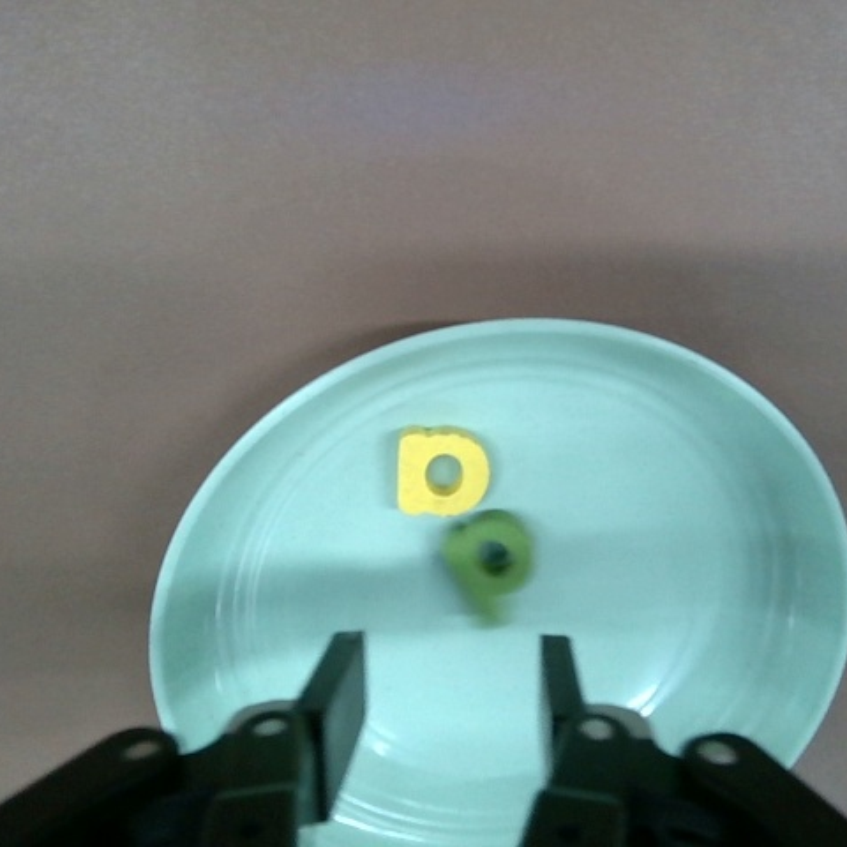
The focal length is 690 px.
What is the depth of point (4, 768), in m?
0.214
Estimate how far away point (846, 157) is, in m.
0.185
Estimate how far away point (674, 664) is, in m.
0.226
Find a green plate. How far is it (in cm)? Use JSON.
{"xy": [678, 510], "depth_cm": 20.7}
